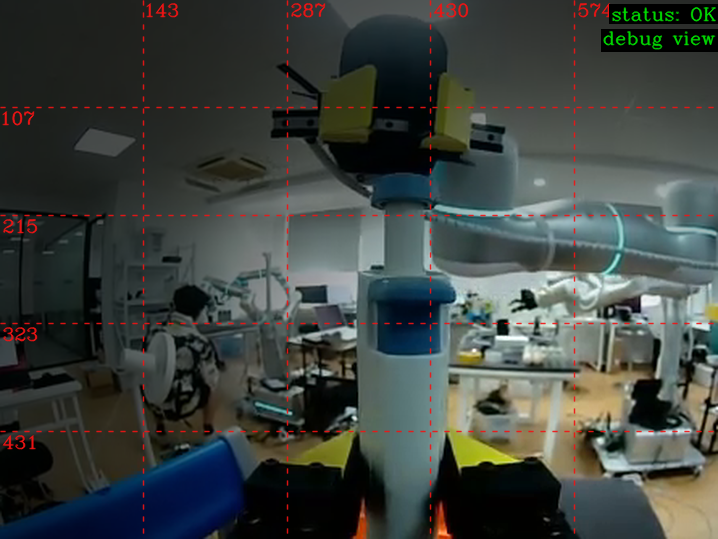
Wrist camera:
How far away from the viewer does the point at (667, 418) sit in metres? 1.34 metres
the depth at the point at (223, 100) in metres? 2.39 metres
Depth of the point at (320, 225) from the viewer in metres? 6.16 metres
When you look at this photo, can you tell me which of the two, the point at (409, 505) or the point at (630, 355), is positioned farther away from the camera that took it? The point at (630, 355)
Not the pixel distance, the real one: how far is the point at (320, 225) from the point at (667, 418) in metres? 5.75 metres
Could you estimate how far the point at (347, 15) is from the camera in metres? 1.47 metres
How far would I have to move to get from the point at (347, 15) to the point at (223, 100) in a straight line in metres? 1.37 metres
